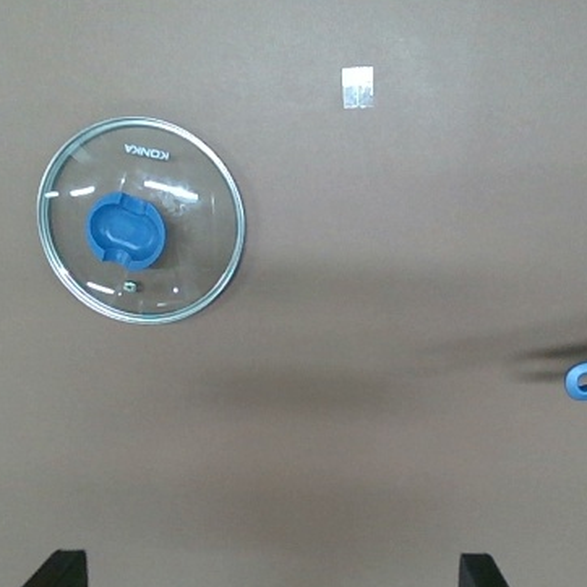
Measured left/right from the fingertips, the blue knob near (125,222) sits 14.1 cm left.
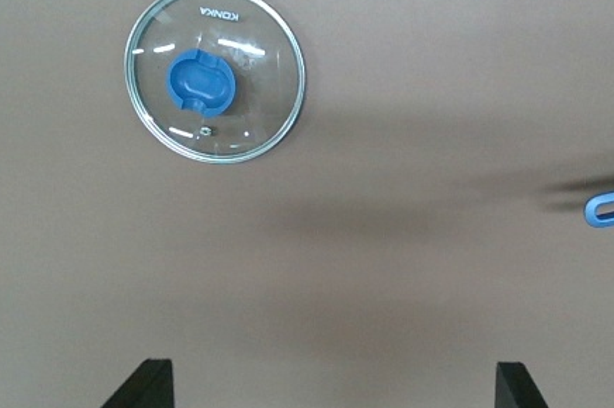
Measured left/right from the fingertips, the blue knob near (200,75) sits 14.6 cm left.
